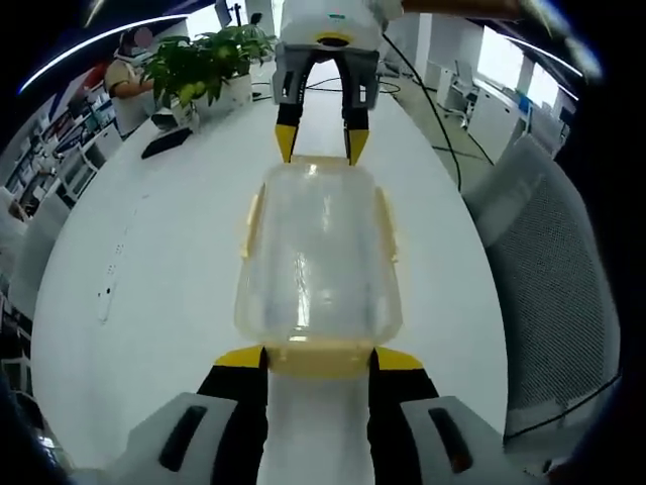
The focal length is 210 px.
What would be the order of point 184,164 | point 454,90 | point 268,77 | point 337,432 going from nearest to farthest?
point 337,432
point 184,164
point 268,77
point 454,90

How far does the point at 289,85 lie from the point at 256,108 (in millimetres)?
460

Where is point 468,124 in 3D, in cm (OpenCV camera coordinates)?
(194.6, -162.5, 191.6)

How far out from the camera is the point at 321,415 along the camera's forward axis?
15.4 cm

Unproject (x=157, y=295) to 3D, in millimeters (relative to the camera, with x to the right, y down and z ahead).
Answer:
(-212, 60, 217)

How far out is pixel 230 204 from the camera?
29.3 cm

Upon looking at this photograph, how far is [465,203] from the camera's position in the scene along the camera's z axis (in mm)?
298

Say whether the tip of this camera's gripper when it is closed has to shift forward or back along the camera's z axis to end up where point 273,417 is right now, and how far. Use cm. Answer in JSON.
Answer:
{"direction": "forward", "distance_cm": 2.7}

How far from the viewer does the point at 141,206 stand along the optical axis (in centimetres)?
30.9

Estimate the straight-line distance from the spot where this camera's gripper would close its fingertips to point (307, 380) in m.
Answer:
0.088

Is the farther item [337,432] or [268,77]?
[268,77]

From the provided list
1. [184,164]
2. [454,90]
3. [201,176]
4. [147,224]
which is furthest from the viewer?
[454,90]

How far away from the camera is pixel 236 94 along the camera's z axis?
0.463 meters

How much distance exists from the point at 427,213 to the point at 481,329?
0.581 ft

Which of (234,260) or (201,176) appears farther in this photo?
(201,176)

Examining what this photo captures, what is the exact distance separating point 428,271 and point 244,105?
64.2cm

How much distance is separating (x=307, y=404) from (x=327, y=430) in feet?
0.112

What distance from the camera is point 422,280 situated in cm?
22.5

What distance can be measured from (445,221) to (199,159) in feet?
1.554

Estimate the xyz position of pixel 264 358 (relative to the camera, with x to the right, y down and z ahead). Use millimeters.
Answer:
(-29, 57, 100)

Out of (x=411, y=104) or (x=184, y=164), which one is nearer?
(x=184, y=164)

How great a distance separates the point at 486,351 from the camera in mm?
172

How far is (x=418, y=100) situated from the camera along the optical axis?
2586 millimetres

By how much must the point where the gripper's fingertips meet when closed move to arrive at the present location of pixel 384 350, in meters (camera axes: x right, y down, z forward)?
(0.037, 0.003, -0.023)

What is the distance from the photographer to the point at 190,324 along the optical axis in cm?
20.0

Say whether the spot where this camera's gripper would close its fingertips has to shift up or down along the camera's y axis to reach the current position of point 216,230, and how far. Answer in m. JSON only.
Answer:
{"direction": "up", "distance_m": 0.076}

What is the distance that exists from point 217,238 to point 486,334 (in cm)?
36.2
